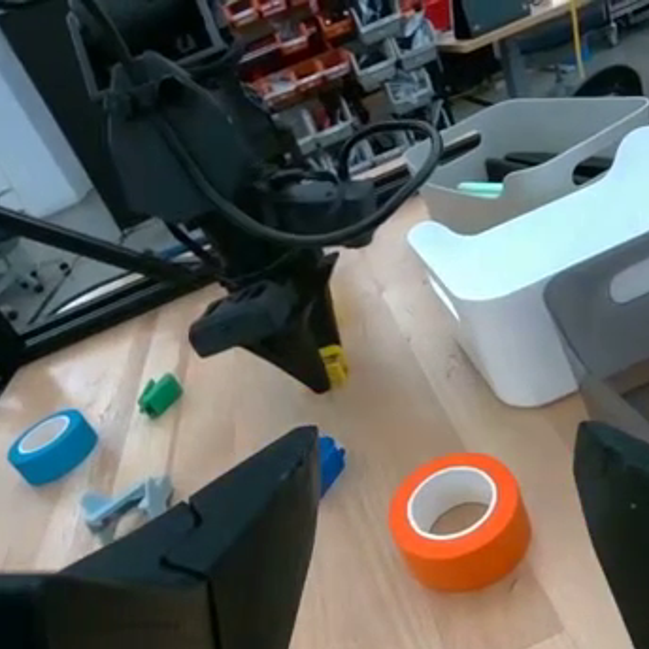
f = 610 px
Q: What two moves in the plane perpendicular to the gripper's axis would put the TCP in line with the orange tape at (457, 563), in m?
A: 0.019 m right, 0.122 m down
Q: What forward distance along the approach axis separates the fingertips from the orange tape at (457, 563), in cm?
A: 11.3 cm
